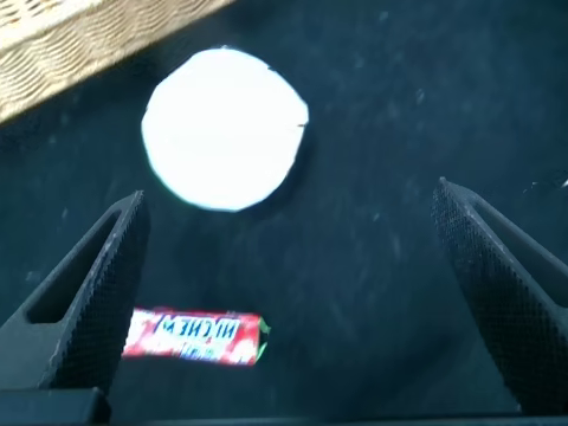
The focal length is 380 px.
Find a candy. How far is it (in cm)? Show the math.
Location: (195, 337)
Opposite edges: (191, 359), (194, 311)
Size in pixels = √((194 − 191)² + (359 − 311)²) = 48 px
Real size ≈ 2.8 cm
Distance from the camera = focal length × real size / size in pixels = 380 × 2.8 / 48 = 22.2 cm
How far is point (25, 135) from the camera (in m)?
0.256
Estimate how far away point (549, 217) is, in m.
0.308
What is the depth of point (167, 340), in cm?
23.1
